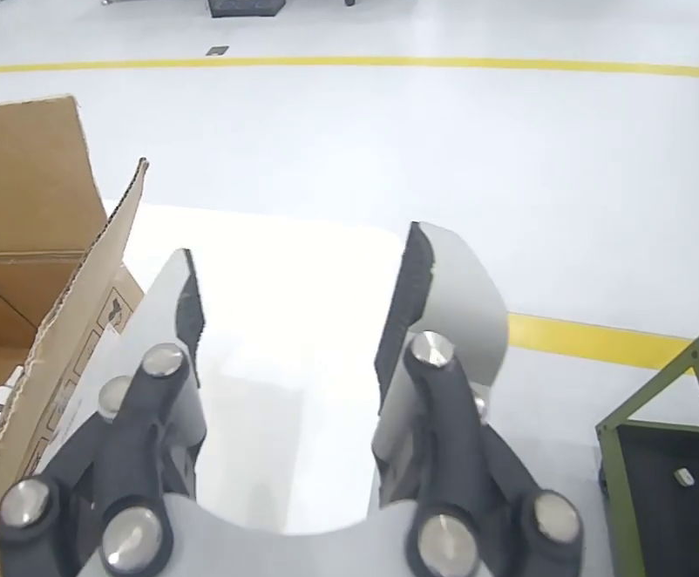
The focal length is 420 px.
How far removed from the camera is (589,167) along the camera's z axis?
1.51 meters

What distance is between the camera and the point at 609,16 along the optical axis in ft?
7.21

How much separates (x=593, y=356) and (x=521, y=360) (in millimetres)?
176

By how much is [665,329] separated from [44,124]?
1.36 m

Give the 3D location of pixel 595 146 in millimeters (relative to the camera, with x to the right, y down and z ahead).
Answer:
(912, -527, 1572)

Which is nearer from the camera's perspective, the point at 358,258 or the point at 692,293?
the point at 358,258

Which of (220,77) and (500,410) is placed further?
(220,77)

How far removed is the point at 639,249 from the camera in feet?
4.22

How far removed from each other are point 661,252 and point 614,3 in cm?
190.5

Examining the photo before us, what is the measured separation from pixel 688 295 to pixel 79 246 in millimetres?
1440

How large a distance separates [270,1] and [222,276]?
2.83m

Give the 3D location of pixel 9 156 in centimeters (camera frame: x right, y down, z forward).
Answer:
(-24.4, -9.4, 26.0)

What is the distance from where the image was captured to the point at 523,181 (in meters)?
1.49

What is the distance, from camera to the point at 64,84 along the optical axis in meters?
2.18

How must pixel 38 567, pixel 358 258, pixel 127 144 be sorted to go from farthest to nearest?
1. pixel 127 144
2. pixel 358 258
3. pixel 38 567

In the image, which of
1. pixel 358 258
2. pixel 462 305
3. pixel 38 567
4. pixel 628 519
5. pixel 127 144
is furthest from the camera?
pixel 127 144

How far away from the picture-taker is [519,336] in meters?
1.13

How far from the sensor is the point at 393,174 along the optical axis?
1.55 meters

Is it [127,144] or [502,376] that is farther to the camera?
[127,144]

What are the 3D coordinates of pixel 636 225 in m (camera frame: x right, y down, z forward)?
(0.892, -0.198, 1.344)

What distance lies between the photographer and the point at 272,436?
0.38m

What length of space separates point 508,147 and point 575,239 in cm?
48.5

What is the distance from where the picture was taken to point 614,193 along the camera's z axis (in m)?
1.43
